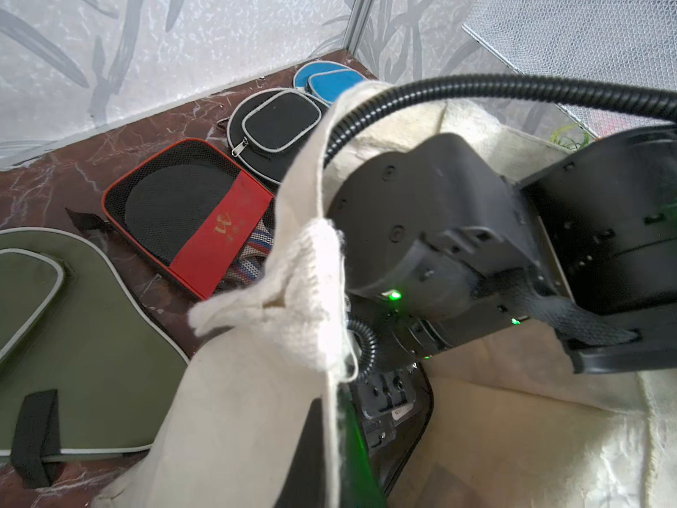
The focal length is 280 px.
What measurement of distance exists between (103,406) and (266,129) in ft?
1.273

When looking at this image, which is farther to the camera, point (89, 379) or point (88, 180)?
point (88, 180)

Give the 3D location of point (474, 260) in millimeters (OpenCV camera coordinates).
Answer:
(51, 2, 108)

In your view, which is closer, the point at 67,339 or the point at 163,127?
the point at 67,339

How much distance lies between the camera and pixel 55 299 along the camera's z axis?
0.936 ft

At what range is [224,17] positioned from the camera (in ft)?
1.532

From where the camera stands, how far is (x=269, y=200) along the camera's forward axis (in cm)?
40.8

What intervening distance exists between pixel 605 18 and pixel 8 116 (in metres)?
0.824

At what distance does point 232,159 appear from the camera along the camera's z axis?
0.448 m

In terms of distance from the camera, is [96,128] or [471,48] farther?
[471,48]

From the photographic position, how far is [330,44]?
2.339 ft

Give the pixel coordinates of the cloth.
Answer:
(235, 418)

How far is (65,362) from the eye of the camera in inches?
10.68

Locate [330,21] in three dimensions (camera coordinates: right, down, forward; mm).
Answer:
(-19, -510, 661)

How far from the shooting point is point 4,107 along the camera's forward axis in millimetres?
332

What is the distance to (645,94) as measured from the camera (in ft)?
0.335

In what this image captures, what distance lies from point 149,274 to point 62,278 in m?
0.078

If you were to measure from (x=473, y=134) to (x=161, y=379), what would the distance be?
0.341m
